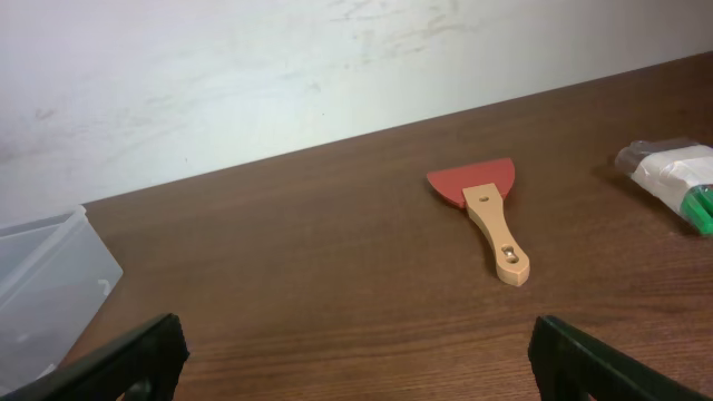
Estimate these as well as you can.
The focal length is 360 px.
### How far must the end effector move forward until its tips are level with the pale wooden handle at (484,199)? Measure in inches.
10.5 in

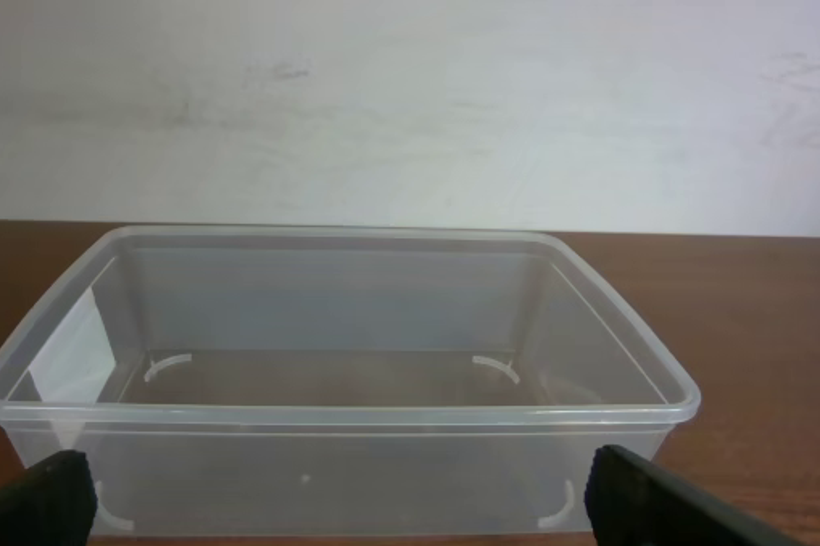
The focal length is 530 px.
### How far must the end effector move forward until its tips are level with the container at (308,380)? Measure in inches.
9.7 in

